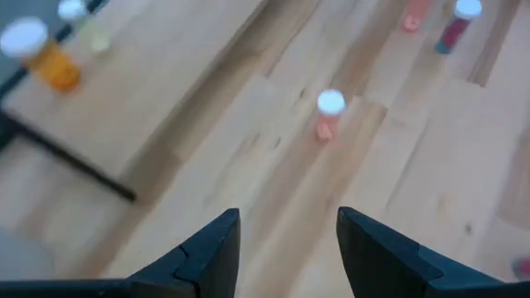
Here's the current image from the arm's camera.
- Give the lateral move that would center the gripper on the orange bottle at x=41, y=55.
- 25 centimetres left.
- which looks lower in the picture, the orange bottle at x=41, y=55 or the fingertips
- The fingertips.
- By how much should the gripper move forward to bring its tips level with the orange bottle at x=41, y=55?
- Approximately 24 centimetres.
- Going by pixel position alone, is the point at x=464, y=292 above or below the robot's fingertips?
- Below.
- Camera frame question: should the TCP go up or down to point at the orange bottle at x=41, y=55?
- Up.
